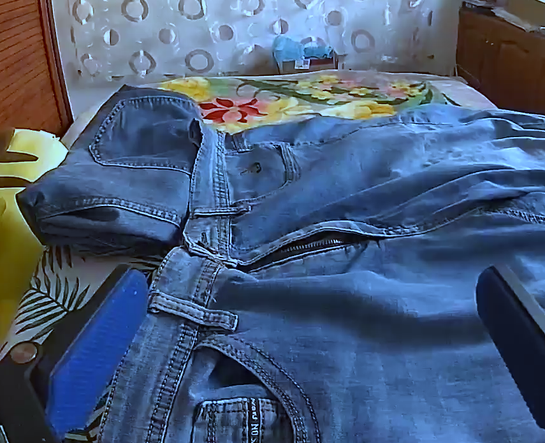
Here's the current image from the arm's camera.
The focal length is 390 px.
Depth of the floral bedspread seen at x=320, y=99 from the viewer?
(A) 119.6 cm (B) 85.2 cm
A
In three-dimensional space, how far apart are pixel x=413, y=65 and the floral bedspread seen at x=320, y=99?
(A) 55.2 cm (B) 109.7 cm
B
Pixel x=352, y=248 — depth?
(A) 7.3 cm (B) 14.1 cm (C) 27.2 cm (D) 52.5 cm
C
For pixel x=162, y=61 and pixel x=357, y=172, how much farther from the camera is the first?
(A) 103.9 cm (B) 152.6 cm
B
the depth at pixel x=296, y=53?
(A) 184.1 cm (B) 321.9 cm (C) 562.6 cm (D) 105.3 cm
A
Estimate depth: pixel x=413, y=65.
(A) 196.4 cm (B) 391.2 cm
A
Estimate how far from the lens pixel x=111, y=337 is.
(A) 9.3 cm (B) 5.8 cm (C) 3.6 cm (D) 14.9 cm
A
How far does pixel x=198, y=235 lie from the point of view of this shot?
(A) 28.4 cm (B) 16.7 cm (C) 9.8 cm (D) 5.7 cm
A
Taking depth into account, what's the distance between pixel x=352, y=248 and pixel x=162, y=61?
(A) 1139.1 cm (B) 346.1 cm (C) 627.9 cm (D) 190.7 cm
D
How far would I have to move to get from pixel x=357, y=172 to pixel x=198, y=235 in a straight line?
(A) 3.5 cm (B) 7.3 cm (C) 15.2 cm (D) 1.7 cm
C
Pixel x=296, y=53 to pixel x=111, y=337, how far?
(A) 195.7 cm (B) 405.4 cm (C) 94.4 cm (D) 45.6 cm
A
